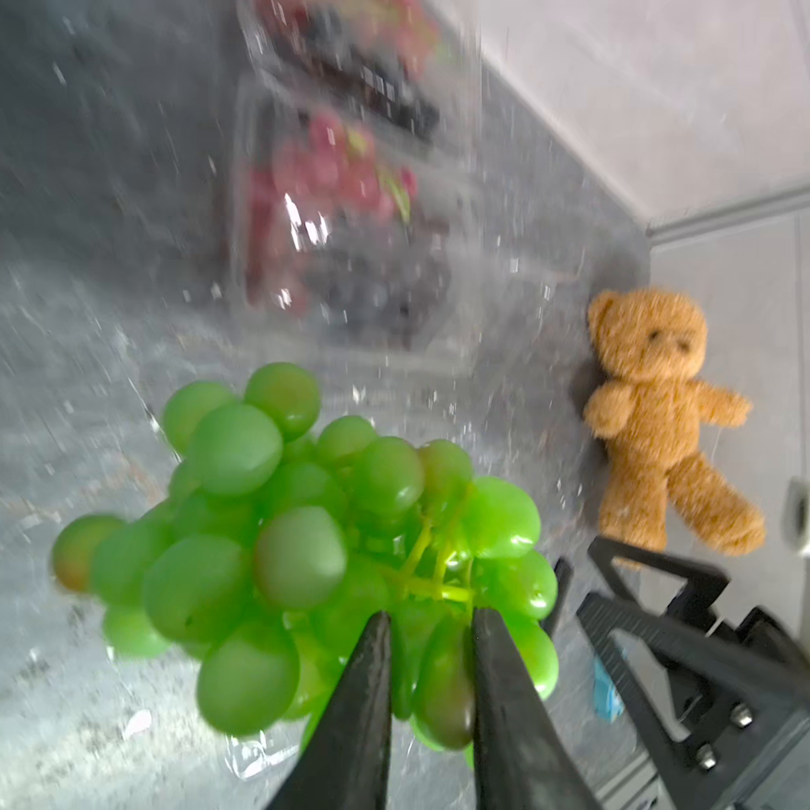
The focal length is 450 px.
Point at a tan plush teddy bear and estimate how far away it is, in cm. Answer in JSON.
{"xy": [649, 409], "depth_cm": 52.7}
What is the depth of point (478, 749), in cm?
7.6
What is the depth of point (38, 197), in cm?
21.2
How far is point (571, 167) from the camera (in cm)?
54.9
